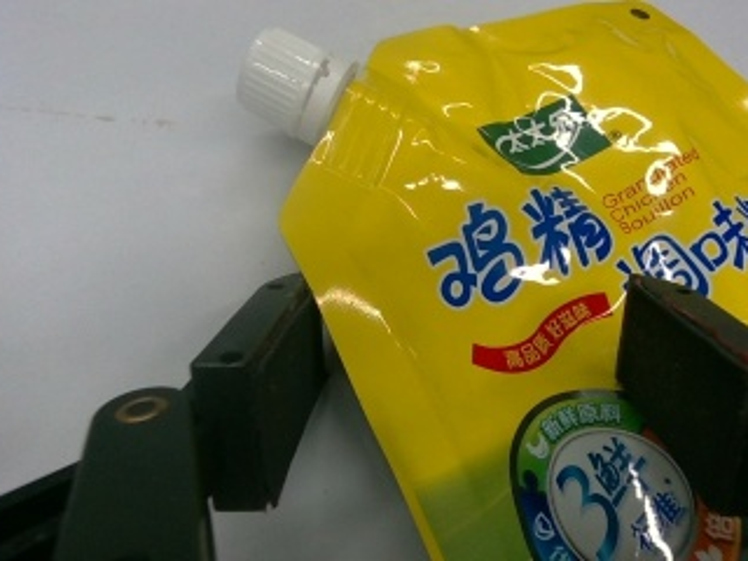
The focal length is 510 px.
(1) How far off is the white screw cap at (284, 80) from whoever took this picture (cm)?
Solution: 11.0 cm
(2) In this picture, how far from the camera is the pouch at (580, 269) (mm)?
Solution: 118 mm
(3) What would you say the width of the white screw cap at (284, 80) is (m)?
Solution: 0.022 m
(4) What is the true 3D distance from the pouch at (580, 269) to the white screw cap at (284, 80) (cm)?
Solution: 7.9 cm
